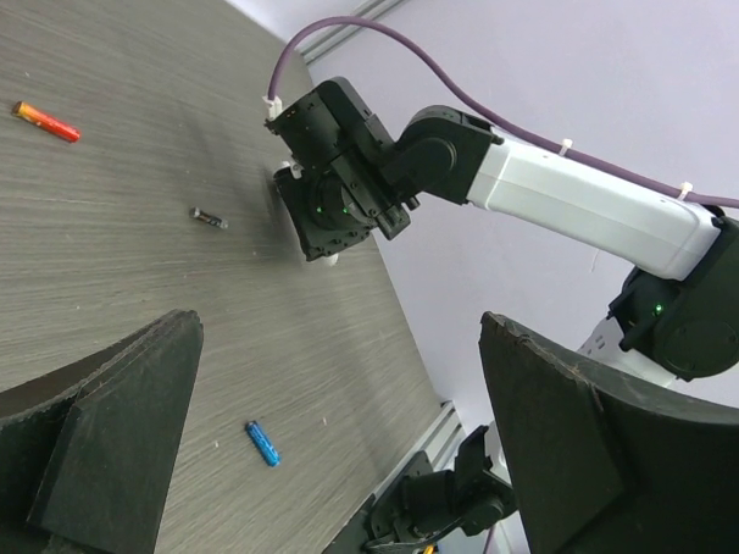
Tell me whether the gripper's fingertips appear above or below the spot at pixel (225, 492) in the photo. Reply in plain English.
In the photo, the gripper's fingertips are above the spot at pixel (225, 492).
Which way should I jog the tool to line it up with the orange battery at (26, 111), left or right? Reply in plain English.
Relative to the end effector, the orange battery at (26, 111) falls on the left.
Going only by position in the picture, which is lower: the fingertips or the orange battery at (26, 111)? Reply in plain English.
The fingertips are lower in the picture.
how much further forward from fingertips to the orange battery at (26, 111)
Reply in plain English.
Projected onto the approach axis, the distance from the fingertips to the orange battery at (26, 111) comes to 213 mm.
